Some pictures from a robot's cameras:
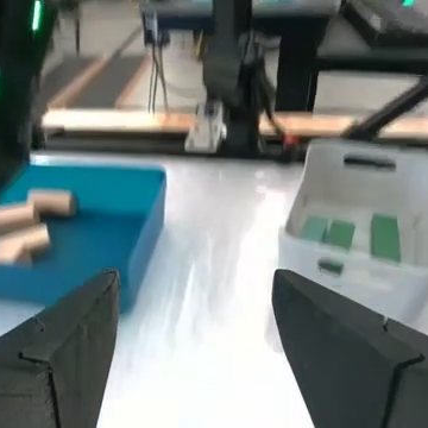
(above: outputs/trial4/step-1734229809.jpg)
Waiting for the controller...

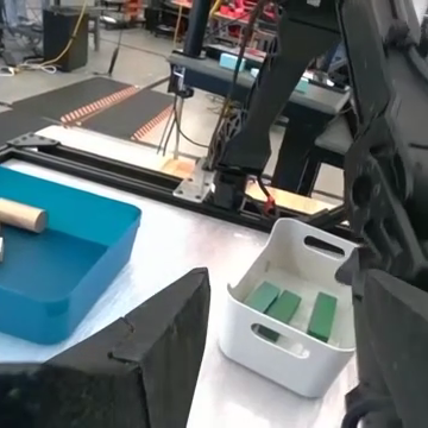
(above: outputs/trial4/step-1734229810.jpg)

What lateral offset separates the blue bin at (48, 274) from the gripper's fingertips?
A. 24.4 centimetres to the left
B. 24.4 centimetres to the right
A.

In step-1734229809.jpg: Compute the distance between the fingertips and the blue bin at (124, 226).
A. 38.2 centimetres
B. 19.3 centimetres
A.

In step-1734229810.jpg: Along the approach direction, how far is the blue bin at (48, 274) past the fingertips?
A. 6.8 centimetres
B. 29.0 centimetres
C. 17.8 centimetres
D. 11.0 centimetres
B.

